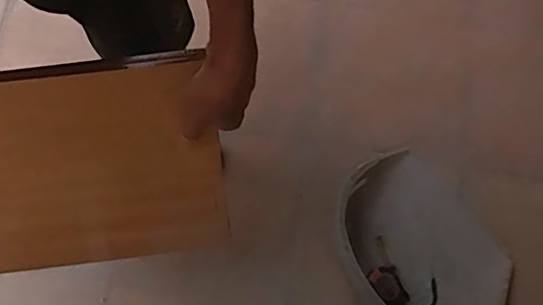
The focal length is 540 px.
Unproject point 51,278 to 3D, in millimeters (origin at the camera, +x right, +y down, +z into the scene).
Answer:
(-503, 287, 1210)

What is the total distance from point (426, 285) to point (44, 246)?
0.854 m

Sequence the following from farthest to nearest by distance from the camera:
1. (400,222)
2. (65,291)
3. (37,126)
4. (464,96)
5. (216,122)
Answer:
(464,96) → (400,222) → (65,291) → (37,126) → (216,122)

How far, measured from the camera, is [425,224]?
4.375 feet

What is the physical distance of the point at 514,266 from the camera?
1.329m

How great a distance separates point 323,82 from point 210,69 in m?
0.964

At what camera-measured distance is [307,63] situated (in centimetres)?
143.9

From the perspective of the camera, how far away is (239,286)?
49.47 inches

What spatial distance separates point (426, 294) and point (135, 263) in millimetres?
666

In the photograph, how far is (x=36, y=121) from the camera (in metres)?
0.611

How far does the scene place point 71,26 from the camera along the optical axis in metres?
1.330

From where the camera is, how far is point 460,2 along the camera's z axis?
1565 mm

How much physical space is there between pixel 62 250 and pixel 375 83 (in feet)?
3.126

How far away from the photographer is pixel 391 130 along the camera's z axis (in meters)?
1.427

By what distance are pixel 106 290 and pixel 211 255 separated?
25.0cm

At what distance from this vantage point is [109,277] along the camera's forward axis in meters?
1.226

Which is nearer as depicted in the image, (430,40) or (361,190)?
(361,190)

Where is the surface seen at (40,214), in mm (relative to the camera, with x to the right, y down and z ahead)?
(-313, 84, 716)

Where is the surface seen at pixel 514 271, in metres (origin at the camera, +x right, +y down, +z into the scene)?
(0.575, 0.283, 1.323)

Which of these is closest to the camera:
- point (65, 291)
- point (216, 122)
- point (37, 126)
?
point (216, 122)

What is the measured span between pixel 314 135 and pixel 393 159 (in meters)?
0.211

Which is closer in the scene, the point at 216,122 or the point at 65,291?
the point at 216,122

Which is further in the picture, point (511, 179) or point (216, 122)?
point (511, 179)
